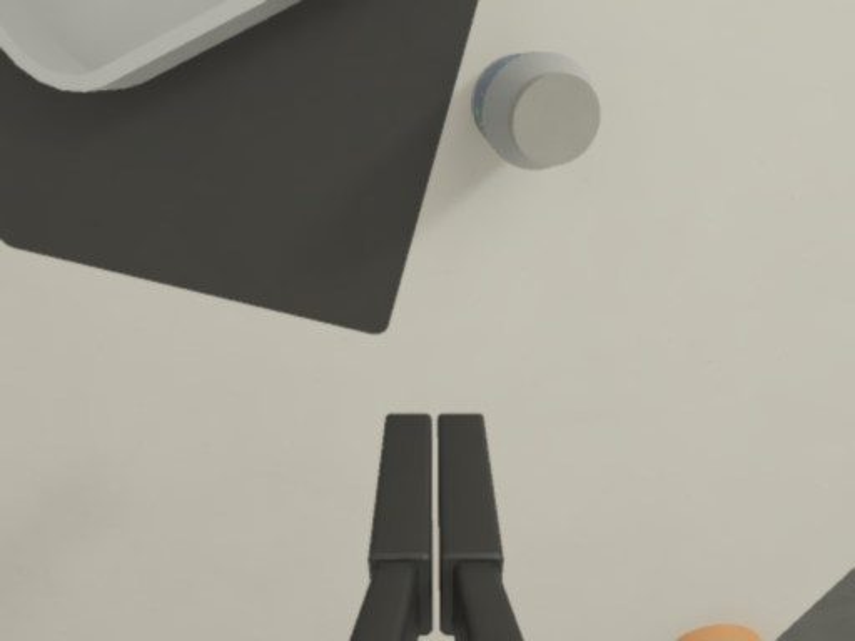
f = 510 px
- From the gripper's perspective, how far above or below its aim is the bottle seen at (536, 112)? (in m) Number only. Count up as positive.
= 0.055
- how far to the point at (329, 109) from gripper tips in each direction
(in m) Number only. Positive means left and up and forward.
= [0.053, 0.046, 0.201]
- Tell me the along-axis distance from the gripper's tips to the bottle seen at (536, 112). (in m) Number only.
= 0.105
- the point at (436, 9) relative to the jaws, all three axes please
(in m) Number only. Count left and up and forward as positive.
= [-0.001, 0.090, 0.203]
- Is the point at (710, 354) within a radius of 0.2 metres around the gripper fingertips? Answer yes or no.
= No
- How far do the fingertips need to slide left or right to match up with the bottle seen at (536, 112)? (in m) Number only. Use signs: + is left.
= -0.035
